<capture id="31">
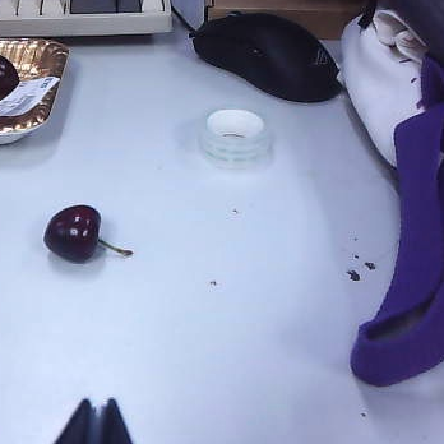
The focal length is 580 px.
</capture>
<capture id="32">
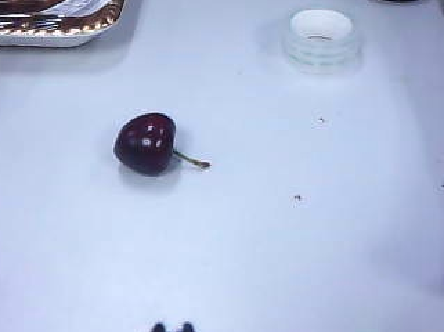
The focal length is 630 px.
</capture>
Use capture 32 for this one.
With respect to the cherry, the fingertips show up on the right side of the frame.
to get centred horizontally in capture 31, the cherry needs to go right.
